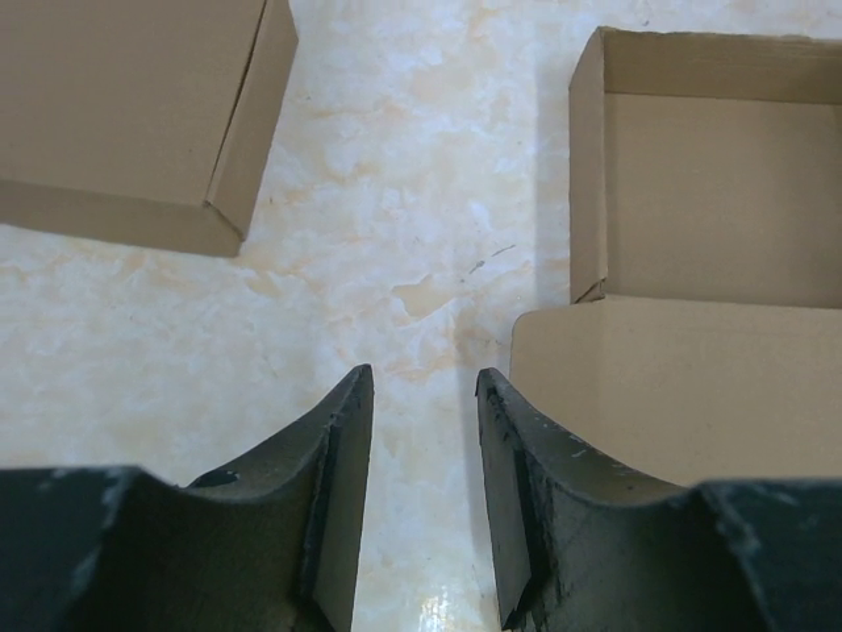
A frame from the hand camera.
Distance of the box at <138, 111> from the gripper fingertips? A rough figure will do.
Roughly 30 cm.
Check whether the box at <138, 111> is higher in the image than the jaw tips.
Yes.
